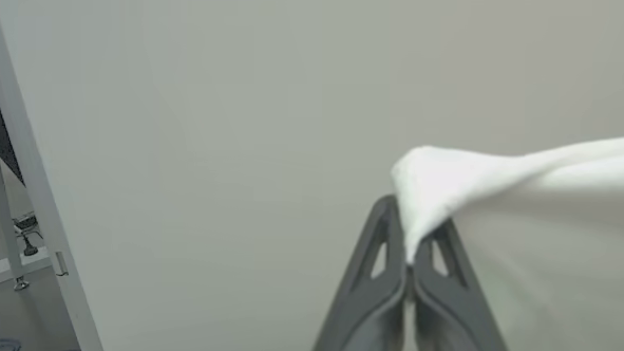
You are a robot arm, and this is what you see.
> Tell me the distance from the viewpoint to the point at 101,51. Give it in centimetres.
Roughly 58.9 centimetres.
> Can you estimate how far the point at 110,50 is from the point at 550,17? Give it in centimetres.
Roughly 48.2 centimetres.
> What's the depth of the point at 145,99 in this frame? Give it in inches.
Roughly 23.9 inches.
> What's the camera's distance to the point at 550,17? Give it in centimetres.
Roughly 54.1 centimetres.
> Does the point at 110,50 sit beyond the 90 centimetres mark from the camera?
No.
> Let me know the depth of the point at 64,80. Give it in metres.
Roughly 0.604 metres.
